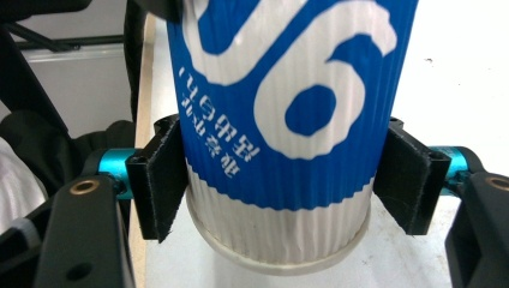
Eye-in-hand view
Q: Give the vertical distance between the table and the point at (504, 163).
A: ~0.0 in
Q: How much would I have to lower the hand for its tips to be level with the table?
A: ~2.5 in
